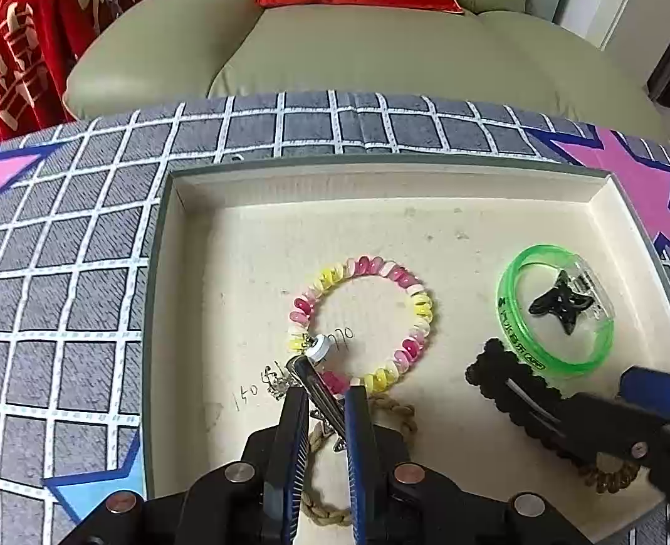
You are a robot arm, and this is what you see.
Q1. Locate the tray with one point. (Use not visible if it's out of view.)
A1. (450, 183)

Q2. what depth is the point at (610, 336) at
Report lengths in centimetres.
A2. 17.6

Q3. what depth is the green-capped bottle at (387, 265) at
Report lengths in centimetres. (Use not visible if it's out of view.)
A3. not visible

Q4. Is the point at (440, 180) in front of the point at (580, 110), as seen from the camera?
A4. Yep.

